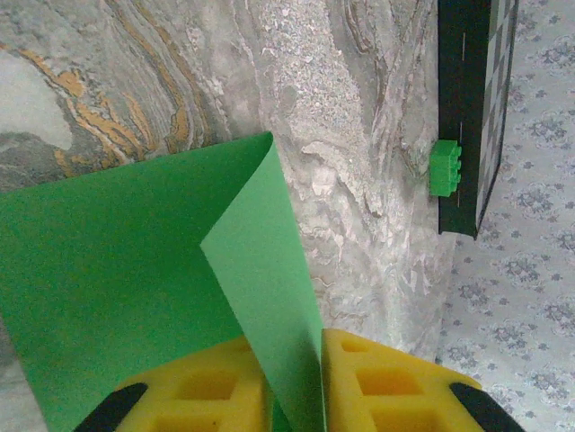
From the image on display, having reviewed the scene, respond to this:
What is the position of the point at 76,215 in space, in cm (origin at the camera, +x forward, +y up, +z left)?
(8.2, 0.0, 5.1)

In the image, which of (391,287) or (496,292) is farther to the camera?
(496,292)

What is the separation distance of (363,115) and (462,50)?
0.167 meters

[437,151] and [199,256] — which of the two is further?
[437,151]

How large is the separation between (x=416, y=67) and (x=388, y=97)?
0.197ft

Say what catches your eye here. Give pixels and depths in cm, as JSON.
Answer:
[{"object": "paper", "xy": [261, 297], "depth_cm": 6.6}]

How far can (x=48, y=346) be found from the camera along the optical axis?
84 millimetres

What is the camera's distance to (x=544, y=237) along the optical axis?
0.564 meters

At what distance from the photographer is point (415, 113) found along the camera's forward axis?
0.290 metres

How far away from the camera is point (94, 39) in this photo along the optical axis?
83mm

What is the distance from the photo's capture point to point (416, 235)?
1.158 ft

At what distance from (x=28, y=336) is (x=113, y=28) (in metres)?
0.076

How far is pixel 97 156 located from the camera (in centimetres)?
8.8

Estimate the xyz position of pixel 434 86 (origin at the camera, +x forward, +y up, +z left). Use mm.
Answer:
(325, 120, -132)

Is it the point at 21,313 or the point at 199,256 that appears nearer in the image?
the point at 21,313

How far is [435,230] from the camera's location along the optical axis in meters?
0.421

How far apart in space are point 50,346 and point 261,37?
11.7 centimetres

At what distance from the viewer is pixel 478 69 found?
30.8cm
